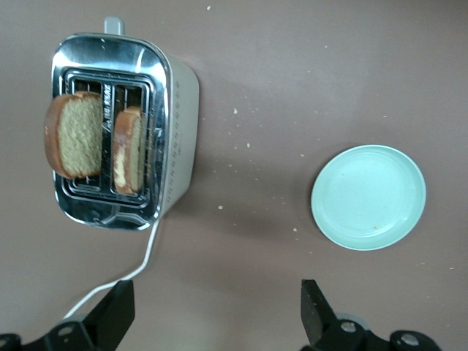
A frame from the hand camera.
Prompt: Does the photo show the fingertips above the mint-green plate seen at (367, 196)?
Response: No.

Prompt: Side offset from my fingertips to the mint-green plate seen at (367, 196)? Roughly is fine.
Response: Just about 25 centimeters to the right.

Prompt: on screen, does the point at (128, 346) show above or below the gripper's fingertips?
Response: The point at (128, 346) appears below the gripper's fingertips in the shot.

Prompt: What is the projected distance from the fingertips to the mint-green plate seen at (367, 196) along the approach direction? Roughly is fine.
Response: 36 centimeters forward.

